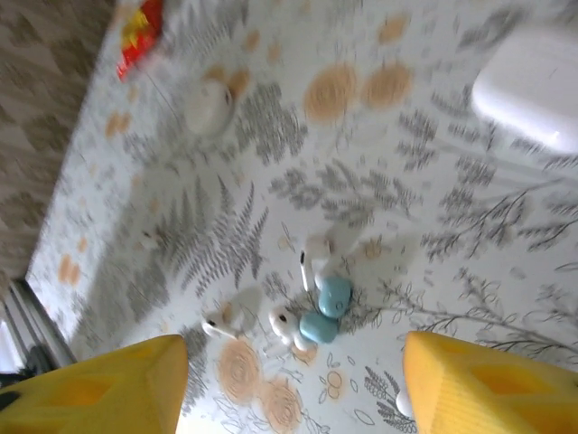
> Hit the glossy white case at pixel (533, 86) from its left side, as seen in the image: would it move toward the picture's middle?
No.
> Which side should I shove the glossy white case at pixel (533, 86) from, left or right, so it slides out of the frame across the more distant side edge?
Right.
